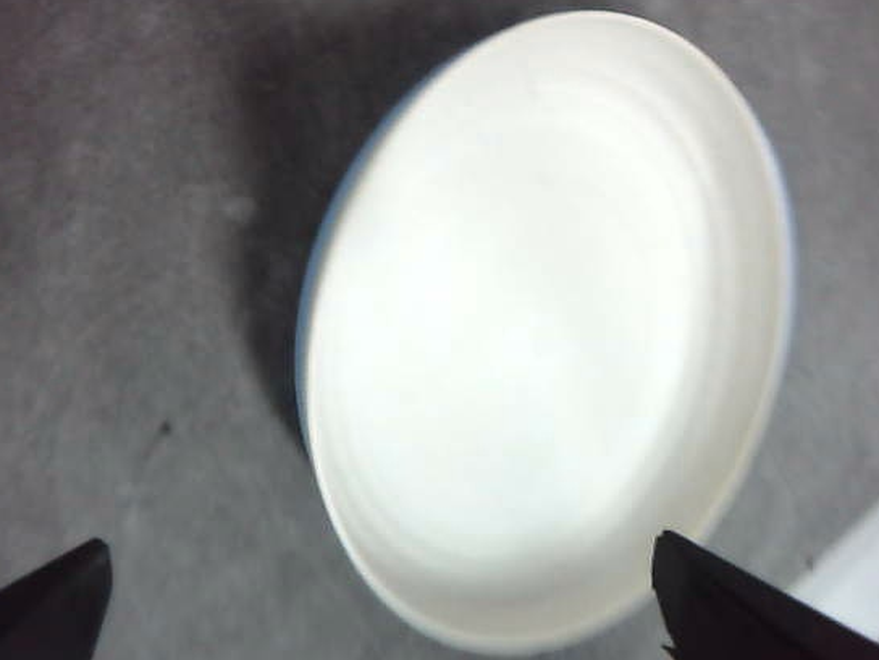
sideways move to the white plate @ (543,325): right 0.055 m
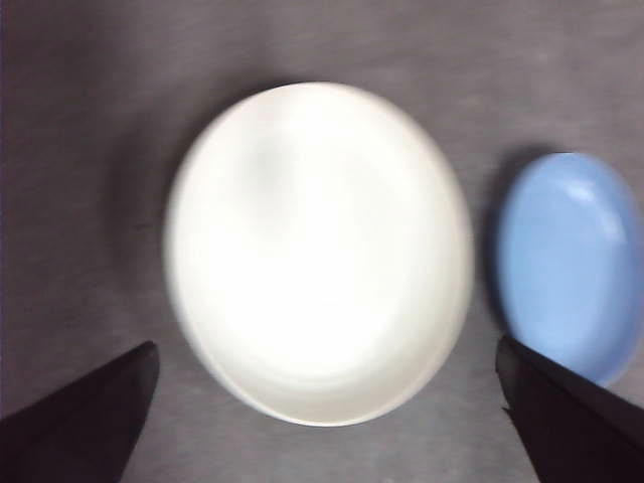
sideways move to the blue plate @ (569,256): right 0.211 m
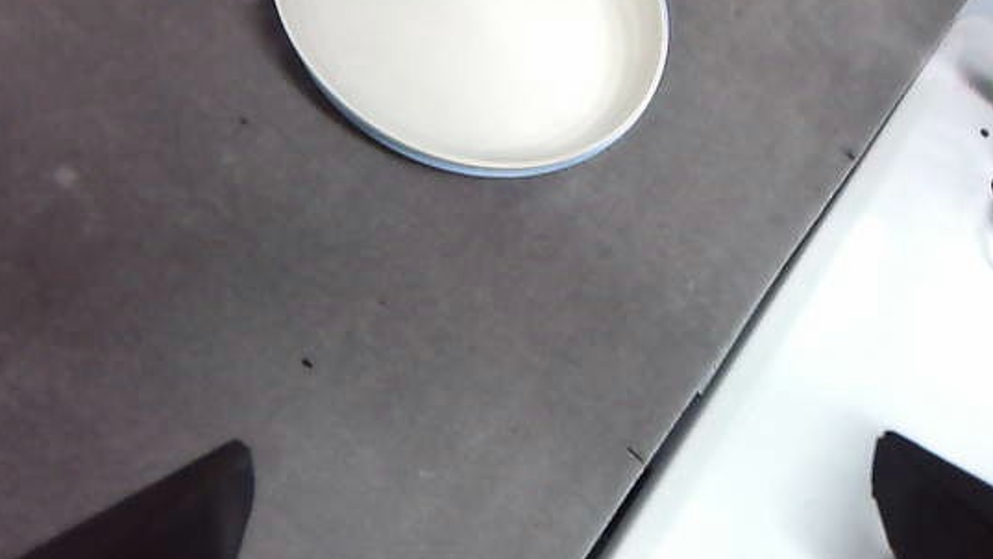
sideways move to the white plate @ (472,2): left 0.052 m
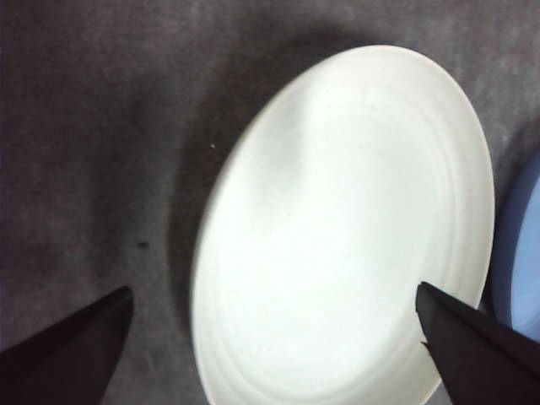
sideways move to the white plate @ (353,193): right 0.040 m
